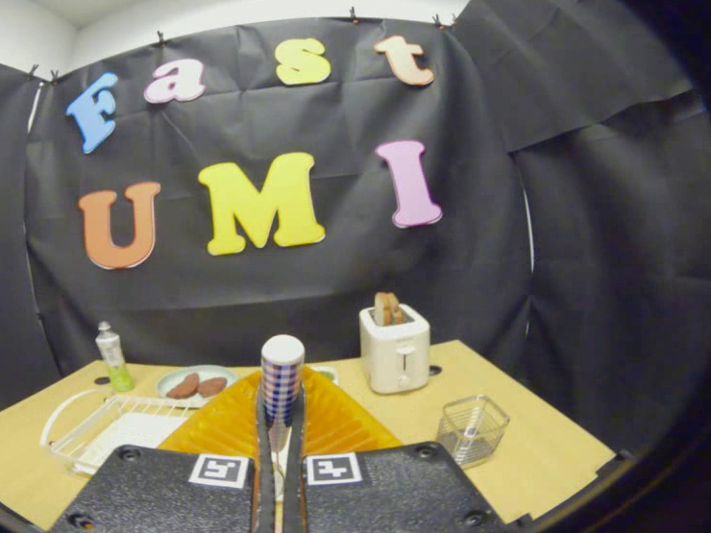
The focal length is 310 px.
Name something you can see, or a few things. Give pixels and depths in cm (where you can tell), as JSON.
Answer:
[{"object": "orange ribbed plate", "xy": [344, 421]}, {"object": "white wire dish rack", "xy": [93, 428]}, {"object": "clear wire basket", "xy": [472, 428]}, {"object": "spoon", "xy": [282, 371], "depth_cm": 9.7}, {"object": "white toaster", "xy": [394, 348], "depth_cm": 59.0}, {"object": "green-capped bottle", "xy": [112, 356], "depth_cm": 52.2}]

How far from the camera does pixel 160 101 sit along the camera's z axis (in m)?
0.734

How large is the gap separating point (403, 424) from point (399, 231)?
0.643 m

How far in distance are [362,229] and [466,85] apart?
2.612 ft

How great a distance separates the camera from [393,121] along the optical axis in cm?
93.8

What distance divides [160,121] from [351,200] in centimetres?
69.5

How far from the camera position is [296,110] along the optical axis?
0.870 metres

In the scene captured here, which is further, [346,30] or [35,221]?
[346,30]

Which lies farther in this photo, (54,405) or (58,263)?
(58,263)

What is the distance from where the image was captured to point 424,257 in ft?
3.200

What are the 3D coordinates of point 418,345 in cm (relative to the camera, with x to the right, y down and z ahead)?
(13.0, 17.6, 58.6)

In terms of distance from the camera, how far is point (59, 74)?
22.45 inches

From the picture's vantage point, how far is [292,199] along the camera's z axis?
0.887 m

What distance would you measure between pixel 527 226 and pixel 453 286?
0.390m

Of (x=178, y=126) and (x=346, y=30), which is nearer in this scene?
(x=178, y=126)

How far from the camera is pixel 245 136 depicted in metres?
0.836

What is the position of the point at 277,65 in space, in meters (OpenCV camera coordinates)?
(-0.224, -0.802, 0.835)

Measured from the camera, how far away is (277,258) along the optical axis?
88.7 cm
